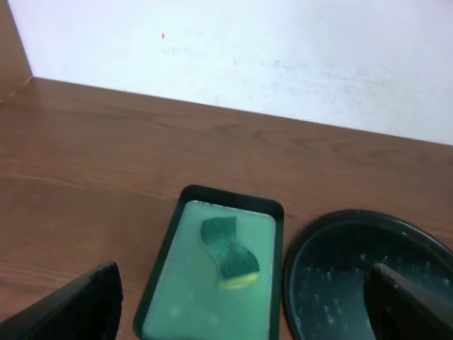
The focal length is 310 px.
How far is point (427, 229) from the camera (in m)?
0.625
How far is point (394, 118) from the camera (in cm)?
82.8
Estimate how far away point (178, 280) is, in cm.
46.3
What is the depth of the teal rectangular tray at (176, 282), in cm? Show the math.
Actual span ≈ 20.0 cm
Opposite edges: (156, 261), (280, 267)
Span in the image = √((280 − 156)² + (267 − 261)²) = 124 px
Distance = focal length × actual span ÷ span in the image = 310 × 20.0 ÷ 124 = 50.0 cm
